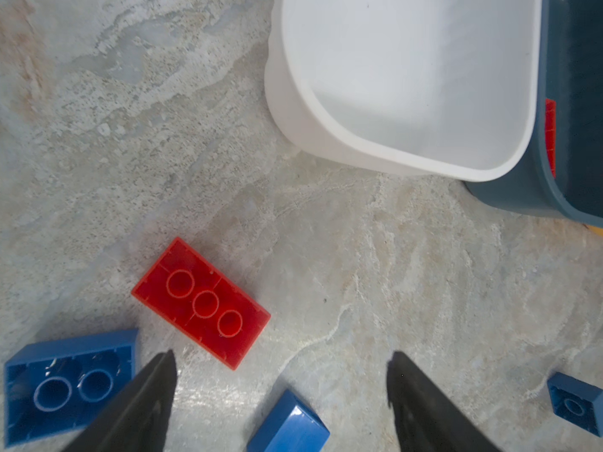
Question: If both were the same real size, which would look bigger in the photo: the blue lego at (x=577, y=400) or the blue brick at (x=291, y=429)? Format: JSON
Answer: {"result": "the blue brick"}

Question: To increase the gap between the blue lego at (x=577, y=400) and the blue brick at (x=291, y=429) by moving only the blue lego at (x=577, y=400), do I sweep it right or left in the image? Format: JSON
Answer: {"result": "right"}

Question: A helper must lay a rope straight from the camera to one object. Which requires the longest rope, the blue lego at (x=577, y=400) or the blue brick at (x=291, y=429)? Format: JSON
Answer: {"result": "the blue lego"}

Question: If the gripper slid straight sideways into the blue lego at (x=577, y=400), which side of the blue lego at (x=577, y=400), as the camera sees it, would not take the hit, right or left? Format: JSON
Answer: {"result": "right"}

